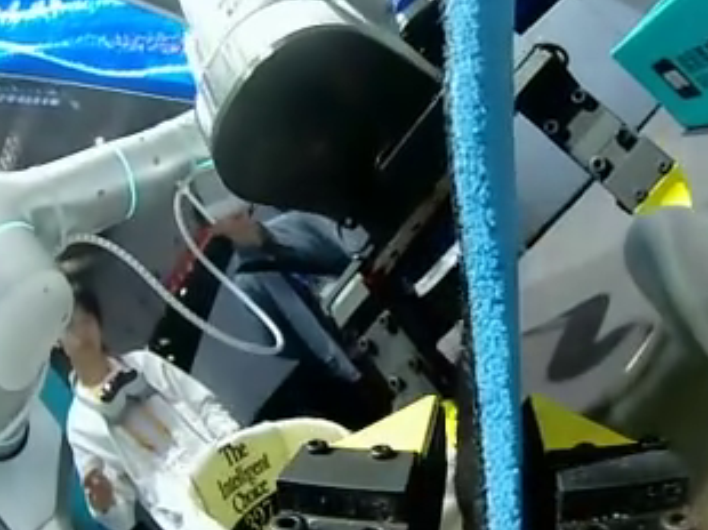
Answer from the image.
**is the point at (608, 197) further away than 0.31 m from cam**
Yes

